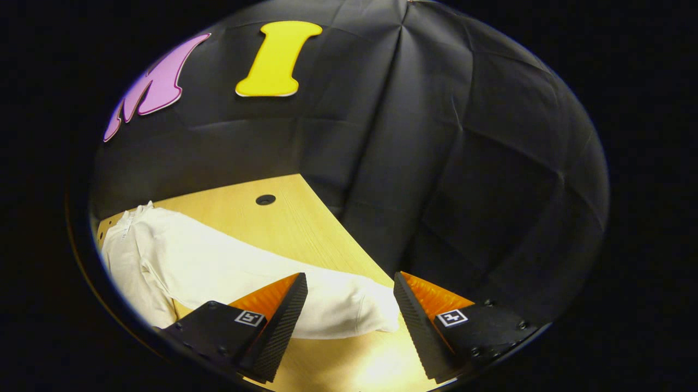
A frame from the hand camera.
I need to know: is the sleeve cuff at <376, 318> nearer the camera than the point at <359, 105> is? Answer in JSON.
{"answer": true}

